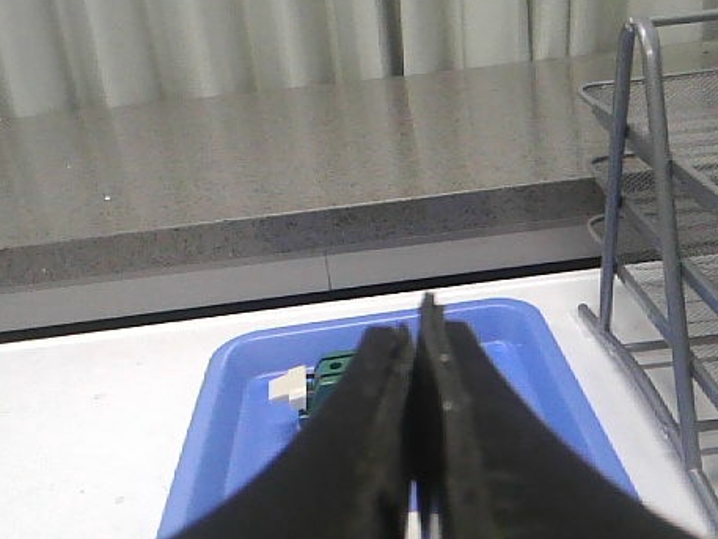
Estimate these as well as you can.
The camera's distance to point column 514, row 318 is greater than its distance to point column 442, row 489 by 532 millimeters.
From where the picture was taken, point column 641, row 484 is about 476 millimeters away.
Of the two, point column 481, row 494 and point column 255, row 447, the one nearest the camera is point column 481, row 494.
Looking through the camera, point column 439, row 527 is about 93 millimeters away.
